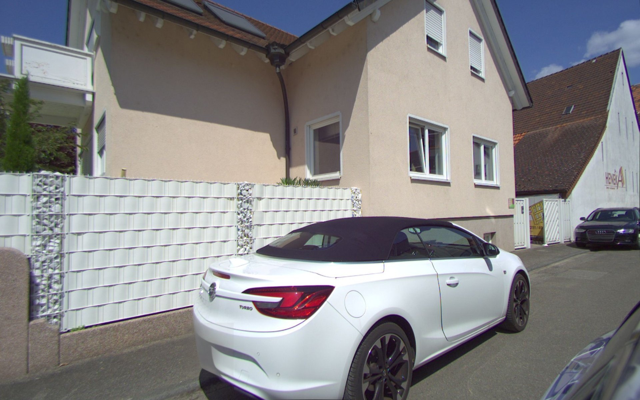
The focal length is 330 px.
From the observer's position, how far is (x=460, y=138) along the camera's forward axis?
354 inches

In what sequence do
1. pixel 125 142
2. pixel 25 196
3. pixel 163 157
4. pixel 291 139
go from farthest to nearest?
1. pixel 291 139
2. pixel 163 157
3. pixel 125 142
4. pixel 25 196

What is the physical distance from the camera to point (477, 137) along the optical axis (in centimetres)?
980

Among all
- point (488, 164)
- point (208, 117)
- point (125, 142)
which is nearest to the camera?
point (125, 142)

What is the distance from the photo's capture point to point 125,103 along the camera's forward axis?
6298 mm

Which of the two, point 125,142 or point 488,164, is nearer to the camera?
point 125,142

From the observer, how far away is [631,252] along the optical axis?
10.3 meters

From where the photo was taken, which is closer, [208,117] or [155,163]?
[155,163]

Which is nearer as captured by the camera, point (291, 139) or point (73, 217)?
point (73, 217)

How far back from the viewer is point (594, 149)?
15409mm

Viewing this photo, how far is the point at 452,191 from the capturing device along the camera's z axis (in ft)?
28.1

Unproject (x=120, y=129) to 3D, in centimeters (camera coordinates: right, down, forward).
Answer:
(-367, -121, 622)

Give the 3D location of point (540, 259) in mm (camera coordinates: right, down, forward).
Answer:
(6450, 1734, 9492)

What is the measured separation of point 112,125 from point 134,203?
2.96m

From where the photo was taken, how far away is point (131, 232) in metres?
4.00

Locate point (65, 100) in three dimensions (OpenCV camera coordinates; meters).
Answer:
(-5.85, -2.15, 7.74)

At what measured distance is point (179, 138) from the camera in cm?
692

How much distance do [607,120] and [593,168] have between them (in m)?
3.81

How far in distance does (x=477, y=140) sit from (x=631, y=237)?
6746mm

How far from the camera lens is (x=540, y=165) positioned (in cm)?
1662

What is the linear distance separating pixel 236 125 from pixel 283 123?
1.36 meters

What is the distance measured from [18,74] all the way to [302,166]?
18.0 ft

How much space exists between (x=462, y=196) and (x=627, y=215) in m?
10.0
